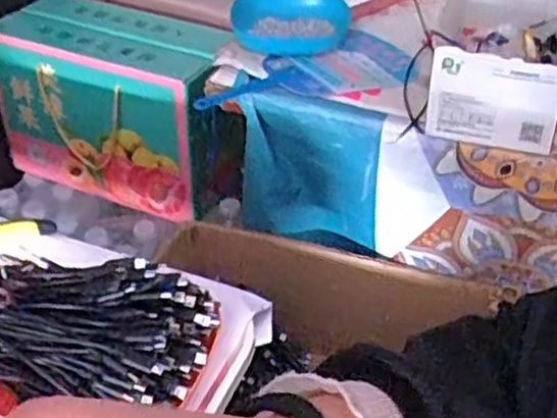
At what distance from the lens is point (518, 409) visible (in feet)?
1.074

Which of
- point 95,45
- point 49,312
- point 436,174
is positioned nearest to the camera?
point 49,312

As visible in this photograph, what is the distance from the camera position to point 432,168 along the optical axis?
2.367 feet

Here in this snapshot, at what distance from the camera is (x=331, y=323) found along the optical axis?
2.922 ft

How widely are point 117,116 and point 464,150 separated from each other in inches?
19.48

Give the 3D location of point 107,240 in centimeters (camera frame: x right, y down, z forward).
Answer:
(-24.1, 4.4, 104.8)

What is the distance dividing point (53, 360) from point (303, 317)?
482mm

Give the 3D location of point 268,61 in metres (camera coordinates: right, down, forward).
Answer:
(-0.011, -0.162, 0.791)

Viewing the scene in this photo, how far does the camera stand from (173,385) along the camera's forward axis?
0.452 meters

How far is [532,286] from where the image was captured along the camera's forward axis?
78.7 centimetres

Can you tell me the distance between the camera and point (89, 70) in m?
0.955

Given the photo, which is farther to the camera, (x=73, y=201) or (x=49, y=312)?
(x=73, y=201)

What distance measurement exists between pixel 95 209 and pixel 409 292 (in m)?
0.514

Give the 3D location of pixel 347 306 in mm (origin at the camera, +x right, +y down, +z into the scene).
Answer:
(83, 117, 875)

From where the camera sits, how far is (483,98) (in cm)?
65.5

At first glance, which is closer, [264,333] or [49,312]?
[49,312]

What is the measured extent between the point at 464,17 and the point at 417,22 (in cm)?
5.9

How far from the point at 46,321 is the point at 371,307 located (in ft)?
1.589

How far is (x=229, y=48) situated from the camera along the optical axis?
0.805 m

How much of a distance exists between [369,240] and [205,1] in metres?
0.434

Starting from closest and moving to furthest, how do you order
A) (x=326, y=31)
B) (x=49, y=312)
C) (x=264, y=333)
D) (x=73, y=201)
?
(x=49, y=312), (x=264, y=333), (x=326, y=31), (x=73, y=201)

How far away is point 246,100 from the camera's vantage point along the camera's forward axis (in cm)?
75.3
